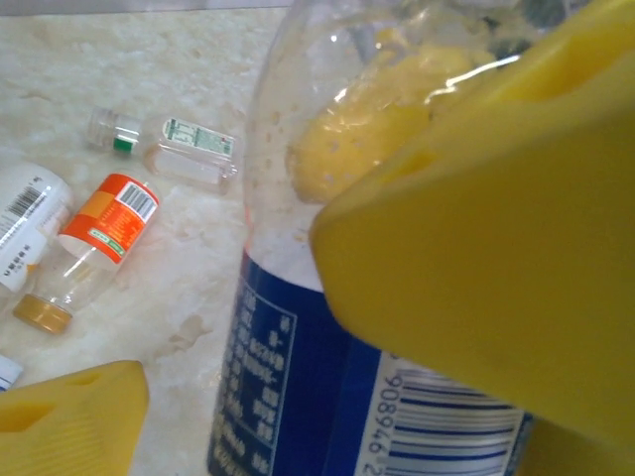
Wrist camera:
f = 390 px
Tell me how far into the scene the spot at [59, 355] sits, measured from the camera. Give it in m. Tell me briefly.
I'd say 0.336m.

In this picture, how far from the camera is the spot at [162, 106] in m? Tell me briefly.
Estimated at 0.498m.

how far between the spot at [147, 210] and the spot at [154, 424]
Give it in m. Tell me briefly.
Around 0.197m, point to point.

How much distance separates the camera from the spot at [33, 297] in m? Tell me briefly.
It's roughly 0.311m from the lens.

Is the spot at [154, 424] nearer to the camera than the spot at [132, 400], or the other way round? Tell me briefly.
The spot at [132, 400] is in front.

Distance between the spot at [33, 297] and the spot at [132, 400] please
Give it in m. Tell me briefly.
Around 0.288m.

